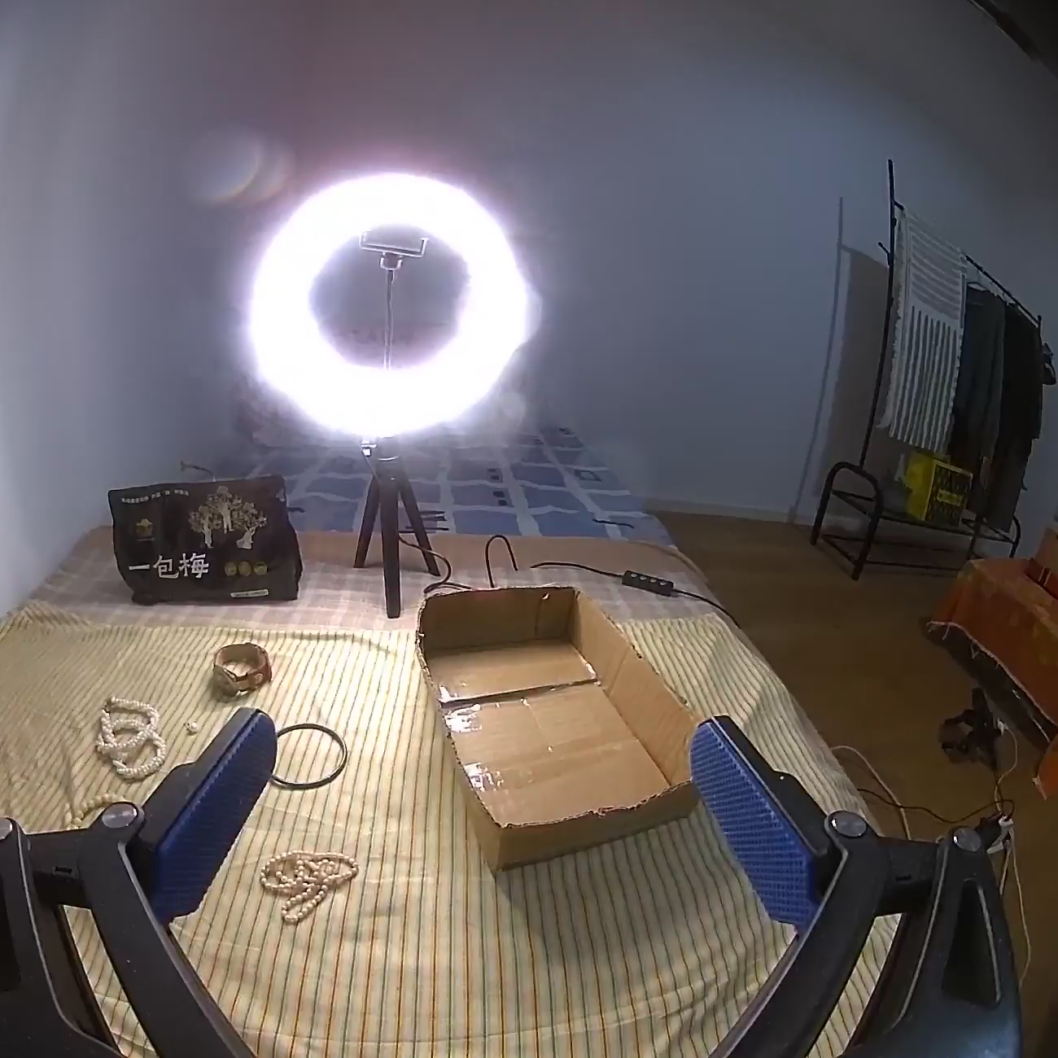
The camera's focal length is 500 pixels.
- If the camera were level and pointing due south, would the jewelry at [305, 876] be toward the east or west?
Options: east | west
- east
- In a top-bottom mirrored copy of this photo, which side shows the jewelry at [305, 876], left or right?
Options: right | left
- left
